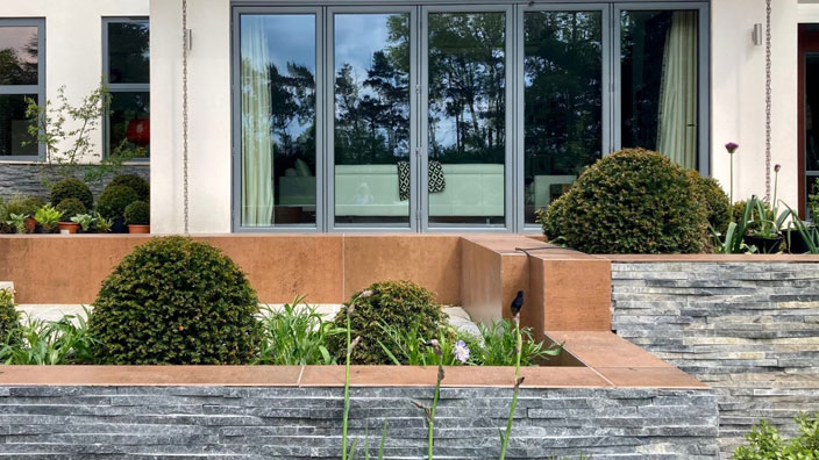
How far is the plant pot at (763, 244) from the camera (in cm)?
487.9
